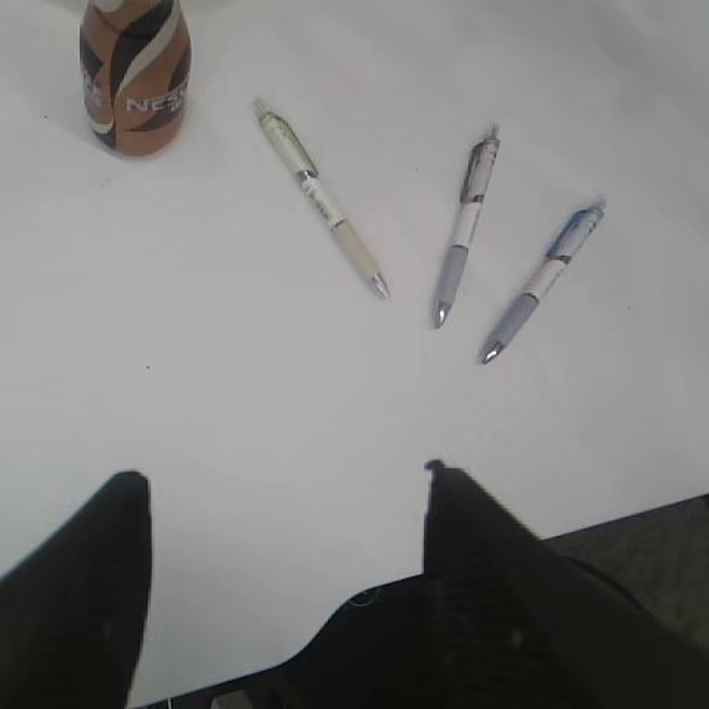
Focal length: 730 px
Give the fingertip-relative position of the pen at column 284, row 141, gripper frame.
Estimate: 0.0 centimetres left, 2.0 centimetres up and 36.7 centimetres forward.
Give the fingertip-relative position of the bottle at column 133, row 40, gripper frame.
Estimate: 7.1 centimetres left, 7.6 centimetres up and 26.6 centimetres forward.
